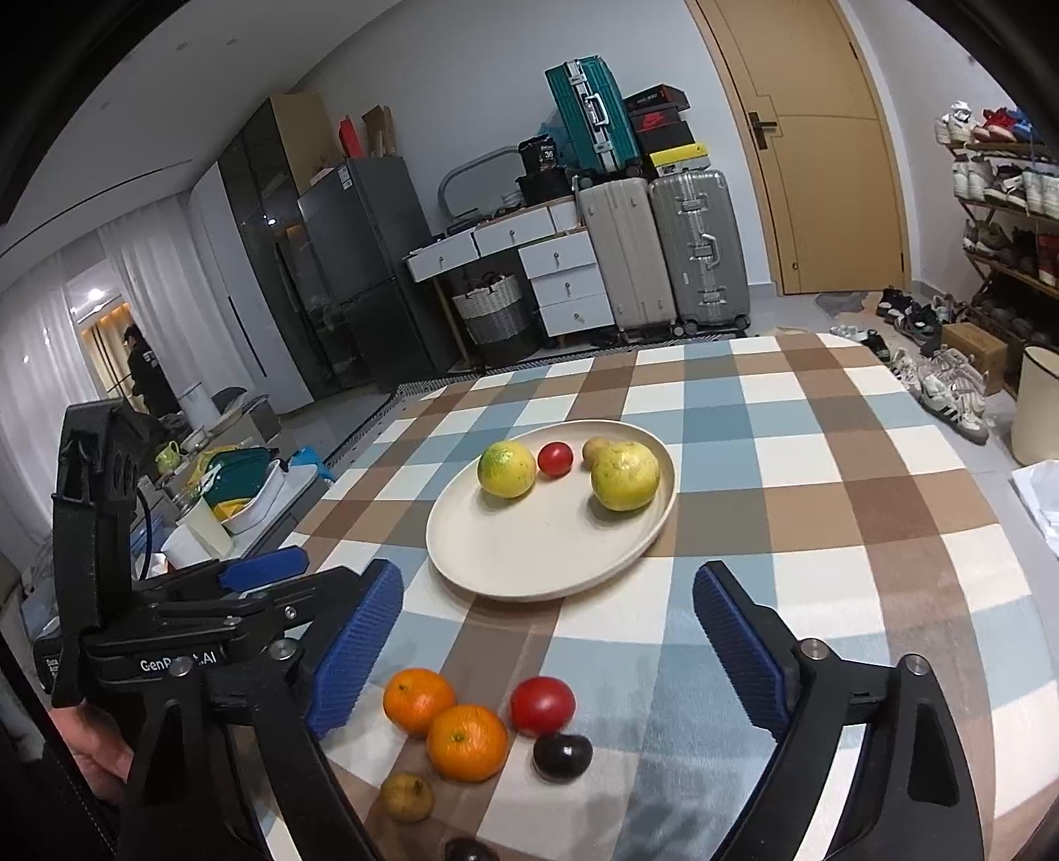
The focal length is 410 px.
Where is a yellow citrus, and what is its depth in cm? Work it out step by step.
Position in the image: (624, 474)
Opposite edges: (591, 476), (659, 476)
Span in pixels = 659 − 591 = 68 px
Actual span ≈ 4.7 cm
Depth = focal length × actual span / span in pixels = 410 × 4.7 / 68 = 28.3 cm
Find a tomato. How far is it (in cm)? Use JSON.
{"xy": [541, 705], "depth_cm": 16.7}
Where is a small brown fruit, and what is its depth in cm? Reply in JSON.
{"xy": [409, 797], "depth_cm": 13.6}
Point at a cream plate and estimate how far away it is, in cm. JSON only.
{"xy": [529, 563], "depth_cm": 28.3}
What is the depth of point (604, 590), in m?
0.247
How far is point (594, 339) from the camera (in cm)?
205.4
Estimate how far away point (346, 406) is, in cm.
276.2
